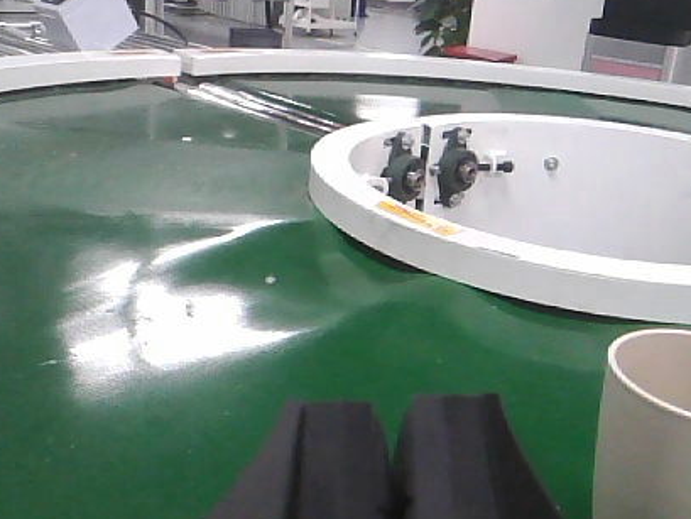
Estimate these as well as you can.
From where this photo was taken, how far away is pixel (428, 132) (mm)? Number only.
1023

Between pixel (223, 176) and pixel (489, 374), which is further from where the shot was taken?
pixel (223, 176)

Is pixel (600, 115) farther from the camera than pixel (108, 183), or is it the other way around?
pixel (600, 115)

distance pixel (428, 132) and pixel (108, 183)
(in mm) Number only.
402

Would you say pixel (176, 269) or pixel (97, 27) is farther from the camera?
pixel (97, 27)

